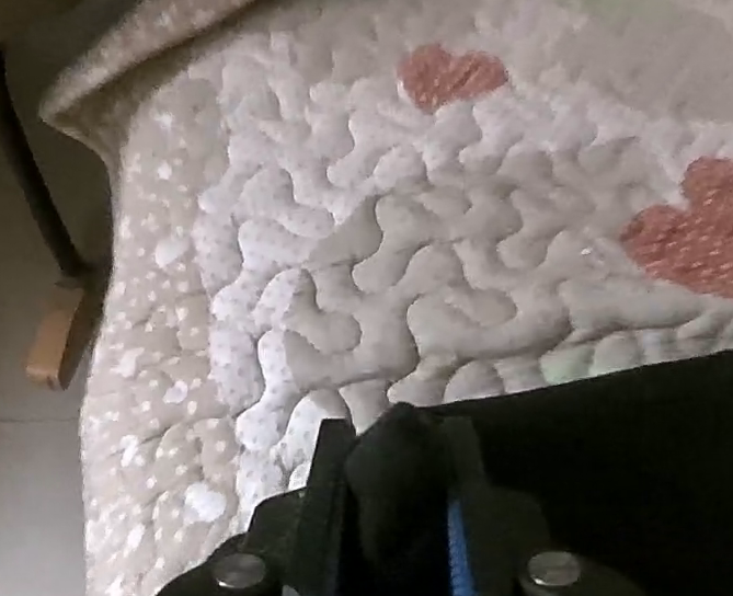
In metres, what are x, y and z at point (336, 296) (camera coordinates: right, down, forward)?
(-0.009, 0.000, 0.207)

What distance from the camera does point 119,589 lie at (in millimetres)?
192

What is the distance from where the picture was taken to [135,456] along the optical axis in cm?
20.5

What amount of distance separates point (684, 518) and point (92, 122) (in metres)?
0.290

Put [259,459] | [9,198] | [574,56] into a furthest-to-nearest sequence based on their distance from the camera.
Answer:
[9,198] → [574,56] → [259,459]

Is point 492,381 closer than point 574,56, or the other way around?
point 492,381

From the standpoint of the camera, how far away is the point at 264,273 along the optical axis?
215 mm

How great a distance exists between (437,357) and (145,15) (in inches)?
7.98

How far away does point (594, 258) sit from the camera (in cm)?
21.3

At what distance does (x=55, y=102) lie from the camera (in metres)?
0.286

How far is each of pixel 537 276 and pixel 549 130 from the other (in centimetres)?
7.0

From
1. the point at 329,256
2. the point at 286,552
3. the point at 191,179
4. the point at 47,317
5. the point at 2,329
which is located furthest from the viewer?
the point at 2,329

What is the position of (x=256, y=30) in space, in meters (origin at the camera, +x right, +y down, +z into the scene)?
(-0.050, -0.119, 0.281)

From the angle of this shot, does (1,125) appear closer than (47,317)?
Yes

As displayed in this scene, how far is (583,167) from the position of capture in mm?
237

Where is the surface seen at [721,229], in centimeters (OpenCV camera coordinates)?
(13.2, -2.4, 22.5)

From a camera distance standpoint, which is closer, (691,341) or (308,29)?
(691,341)

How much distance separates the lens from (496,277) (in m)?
0.208

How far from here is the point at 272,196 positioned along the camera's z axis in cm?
22.9

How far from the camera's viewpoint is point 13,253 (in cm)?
63.3

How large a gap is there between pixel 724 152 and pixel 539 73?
86 millimetres

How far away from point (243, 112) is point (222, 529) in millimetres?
156

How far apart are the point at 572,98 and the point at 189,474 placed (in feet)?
0.664
